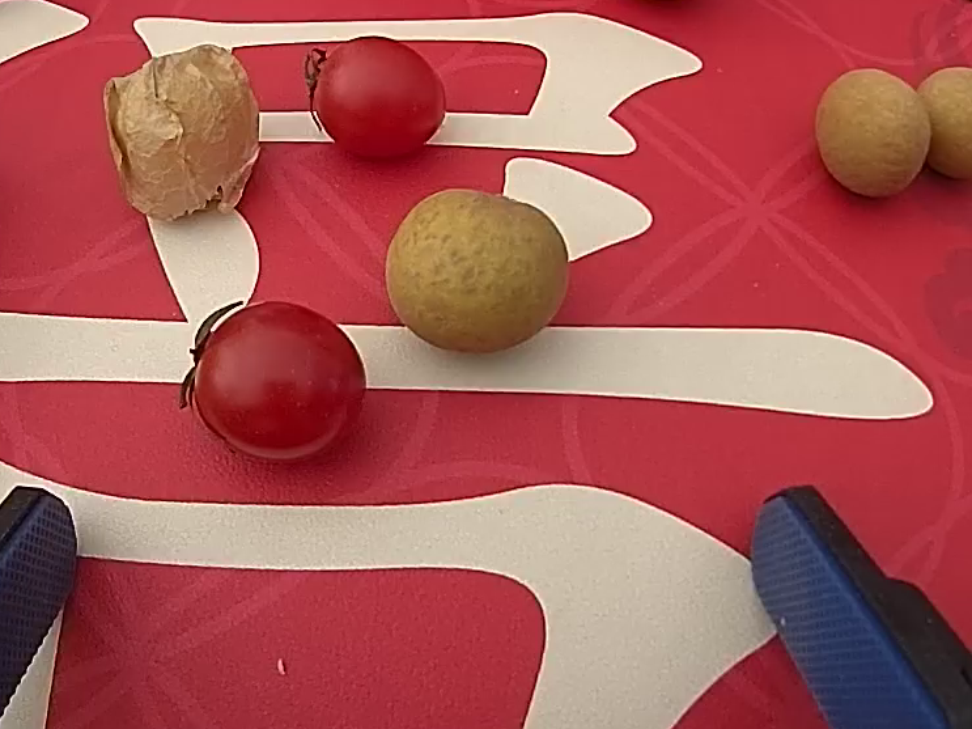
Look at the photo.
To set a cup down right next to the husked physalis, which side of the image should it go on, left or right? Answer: left
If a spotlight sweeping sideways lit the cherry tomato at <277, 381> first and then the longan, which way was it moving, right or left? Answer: right
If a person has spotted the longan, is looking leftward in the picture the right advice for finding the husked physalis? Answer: yes
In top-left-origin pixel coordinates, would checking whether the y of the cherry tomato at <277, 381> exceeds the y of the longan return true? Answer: yes
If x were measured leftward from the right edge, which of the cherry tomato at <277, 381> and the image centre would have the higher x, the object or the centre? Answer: the object
